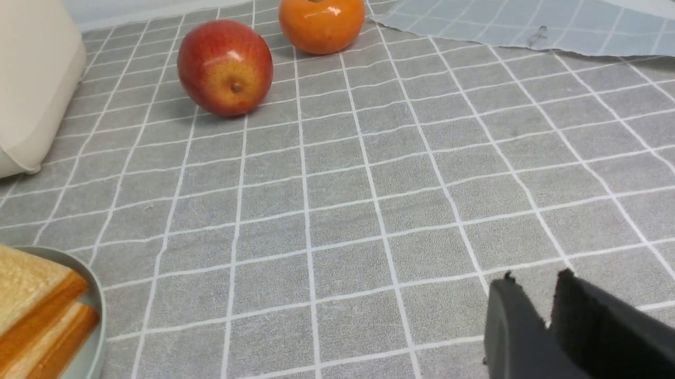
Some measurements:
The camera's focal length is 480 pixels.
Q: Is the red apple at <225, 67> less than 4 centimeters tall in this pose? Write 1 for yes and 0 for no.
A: 0
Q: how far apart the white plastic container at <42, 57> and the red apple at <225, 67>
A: 17.0 centimeters
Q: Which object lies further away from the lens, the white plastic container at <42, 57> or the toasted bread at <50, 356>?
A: the white plastic container
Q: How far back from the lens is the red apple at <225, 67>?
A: 38.4 centimeters
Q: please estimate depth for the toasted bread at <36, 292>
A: 25.7 centimeters
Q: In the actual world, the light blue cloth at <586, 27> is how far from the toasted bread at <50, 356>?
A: 49.7 centimeters
